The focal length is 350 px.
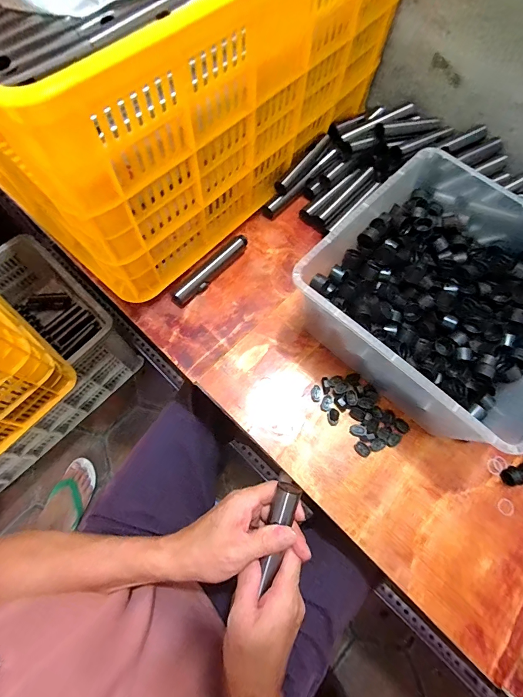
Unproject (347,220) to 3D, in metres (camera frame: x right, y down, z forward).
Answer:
(0.107, -0.159, 0.433)

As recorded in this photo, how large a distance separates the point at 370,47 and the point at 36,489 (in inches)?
51.76

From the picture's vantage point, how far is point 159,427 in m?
0.612

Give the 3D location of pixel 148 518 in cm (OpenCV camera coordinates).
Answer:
(-18.5, 27.8, 57.0)

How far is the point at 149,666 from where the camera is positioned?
0.284 meters

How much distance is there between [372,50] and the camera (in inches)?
21.05

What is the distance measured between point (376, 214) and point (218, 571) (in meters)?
0.464

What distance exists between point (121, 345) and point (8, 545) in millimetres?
749

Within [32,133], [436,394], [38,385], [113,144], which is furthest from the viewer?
[38,385]

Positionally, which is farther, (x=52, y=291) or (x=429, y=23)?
(x=52, y=291)

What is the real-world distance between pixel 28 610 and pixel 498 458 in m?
0.543

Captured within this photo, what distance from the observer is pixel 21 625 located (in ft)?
0.854

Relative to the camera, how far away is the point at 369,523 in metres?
0.435

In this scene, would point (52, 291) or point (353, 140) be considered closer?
point (353, 140)

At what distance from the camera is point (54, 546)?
1.166 ft

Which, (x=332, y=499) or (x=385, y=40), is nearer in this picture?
(x=332, y=499)

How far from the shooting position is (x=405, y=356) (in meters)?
0.449

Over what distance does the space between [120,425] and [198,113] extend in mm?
970

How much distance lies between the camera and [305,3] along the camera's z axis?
36.9 cm

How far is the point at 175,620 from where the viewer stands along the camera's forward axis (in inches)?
13.86

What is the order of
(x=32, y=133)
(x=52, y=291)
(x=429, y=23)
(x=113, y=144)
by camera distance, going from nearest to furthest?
(x=32, y=133) < (x=113, y=144) < (x=429, y=23) < (x=52, y=291)

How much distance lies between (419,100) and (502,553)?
0.695 m

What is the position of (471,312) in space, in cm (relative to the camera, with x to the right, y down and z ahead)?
(27.9, -4.8, 46.1)
